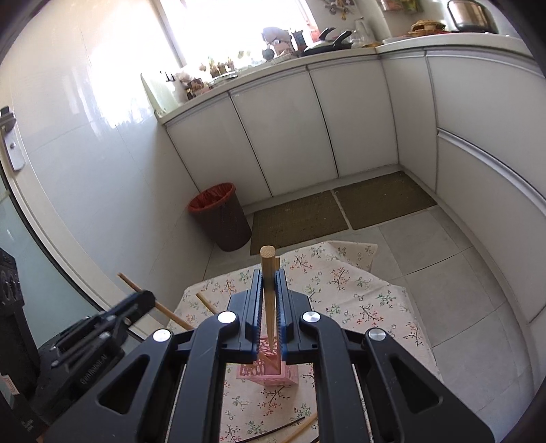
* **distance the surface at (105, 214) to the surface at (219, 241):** 62.7 cm
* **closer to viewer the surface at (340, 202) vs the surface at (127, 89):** The surface at (127, 89)
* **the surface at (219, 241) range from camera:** 108.5 cm
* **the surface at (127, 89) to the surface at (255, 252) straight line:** 105.8 cm
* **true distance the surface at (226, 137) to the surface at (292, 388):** 107.6 cm
